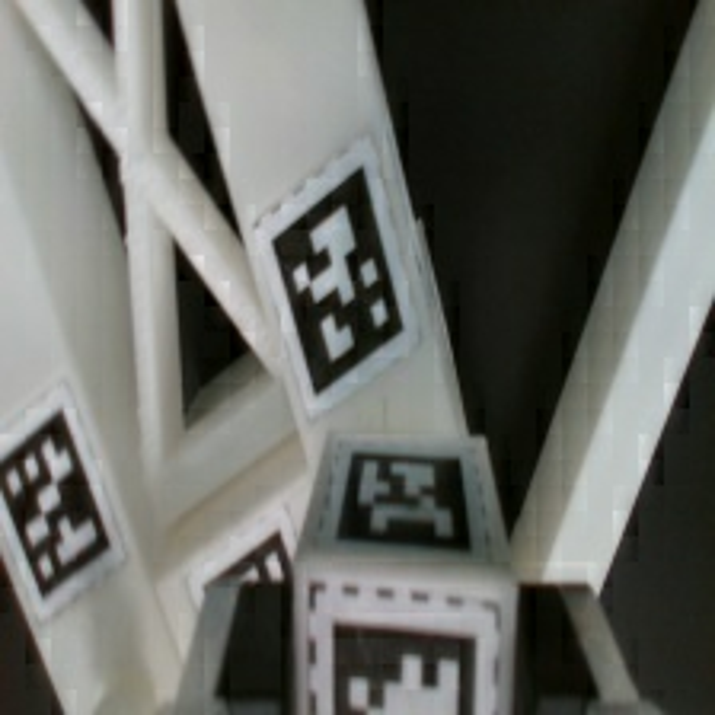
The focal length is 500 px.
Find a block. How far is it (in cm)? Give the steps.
Pixel: (406, 588)
Edges: (295, 576), (512, 576)
Size in pixels = 512 − 295 = 217 px
Physical size ≈ 2.8 cm
Distance from the camera = focal length × physical size / size in pixels = 500 × 2.8 / 217 = 6.5 cm
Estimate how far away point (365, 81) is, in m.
0.095
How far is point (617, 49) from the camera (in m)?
0.178
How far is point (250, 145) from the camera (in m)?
0.099
